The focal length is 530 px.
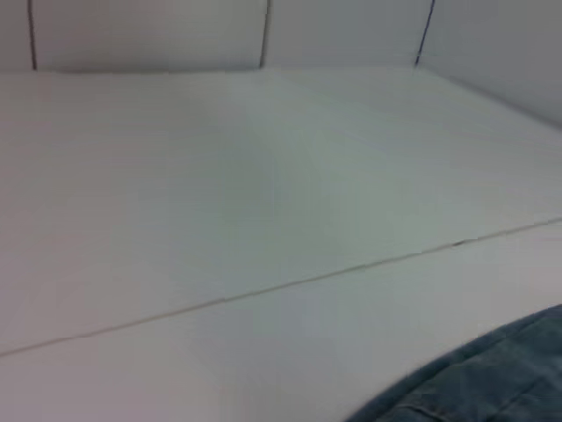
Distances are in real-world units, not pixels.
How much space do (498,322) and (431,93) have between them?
0.595m

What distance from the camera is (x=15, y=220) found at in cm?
47.3

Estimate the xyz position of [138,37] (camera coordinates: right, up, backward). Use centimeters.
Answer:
(-21.7, 27.9, -85.4)

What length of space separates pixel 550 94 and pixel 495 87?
0.105 metres

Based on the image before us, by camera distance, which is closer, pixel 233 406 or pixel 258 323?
pixel 233 406

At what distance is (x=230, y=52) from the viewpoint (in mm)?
942

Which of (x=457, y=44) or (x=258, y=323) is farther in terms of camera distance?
(x=457, y=44)

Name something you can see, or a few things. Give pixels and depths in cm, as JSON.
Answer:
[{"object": "shorts", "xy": [492, 378], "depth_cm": 36.0}]

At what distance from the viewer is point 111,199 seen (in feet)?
1.708

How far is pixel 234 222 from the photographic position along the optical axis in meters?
0.507

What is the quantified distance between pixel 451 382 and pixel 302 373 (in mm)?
97

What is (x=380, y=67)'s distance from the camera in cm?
106.8

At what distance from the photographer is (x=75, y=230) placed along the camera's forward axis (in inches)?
18.48

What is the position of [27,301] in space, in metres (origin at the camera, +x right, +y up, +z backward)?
(-0.178, -0.063, -0.388)

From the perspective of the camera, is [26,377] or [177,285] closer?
[26,377]

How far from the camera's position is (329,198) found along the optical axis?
57.0cm

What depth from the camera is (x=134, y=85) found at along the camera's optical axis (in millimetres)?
806

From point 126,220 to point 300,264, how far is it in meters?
0.166
